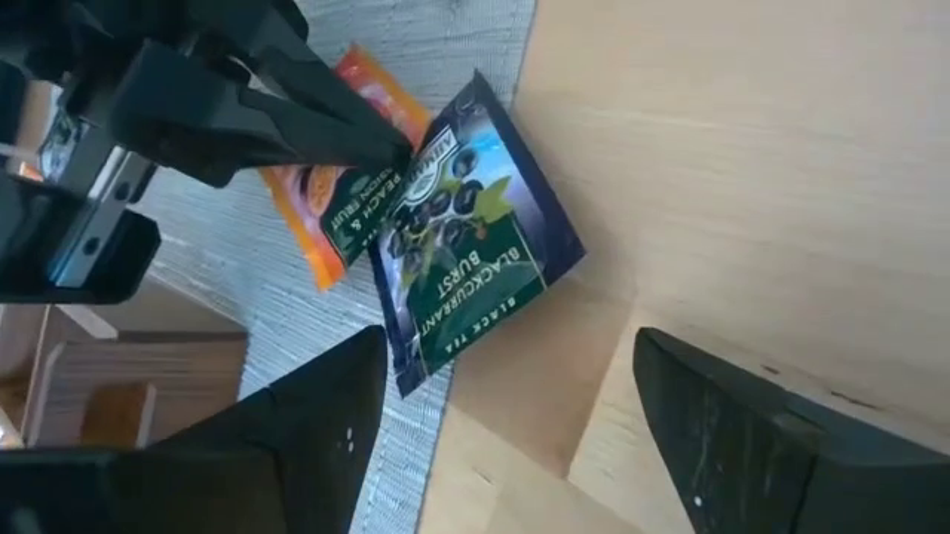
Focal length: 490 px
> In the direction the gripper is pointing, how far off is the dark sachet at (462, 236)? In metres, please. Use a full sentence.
In the gripper's forward direction, the gap from the tips to the dark sachet at (462, 236) measures 0.029 m.
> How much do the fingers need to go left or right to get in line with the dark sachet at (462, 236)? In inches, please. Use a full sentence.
The lateral shift required before the jaws line up with the dark sachet at (462, 236) is 0.5 in to the left.
